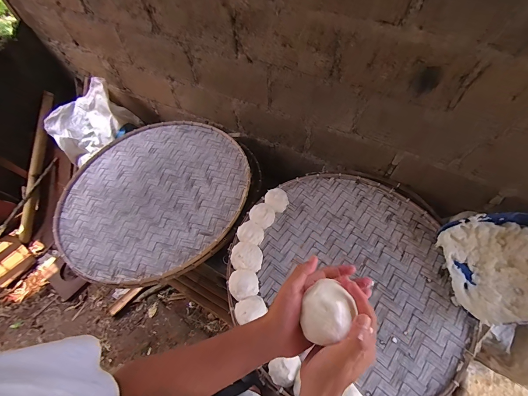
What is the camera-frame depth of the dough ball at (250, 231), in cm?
88.7
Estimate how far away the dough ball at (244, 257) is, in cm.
84.5
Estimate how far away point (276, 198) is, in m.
0.936
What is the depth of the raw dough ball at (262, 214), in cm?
92.6
